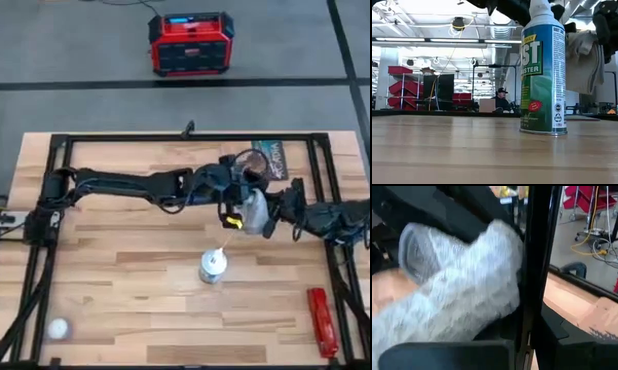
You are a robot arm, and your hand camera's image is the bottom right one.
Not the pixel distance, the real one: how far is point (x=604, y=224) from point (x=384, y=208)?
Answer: 3.58 meters
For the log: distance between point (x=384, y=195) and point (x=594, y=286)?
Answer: 0.43 meters
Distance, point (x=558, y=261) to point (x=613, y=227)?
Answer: 1.30 meters
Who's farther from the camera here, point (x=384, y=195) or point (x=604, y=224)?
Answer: Point (x=604, y=224)
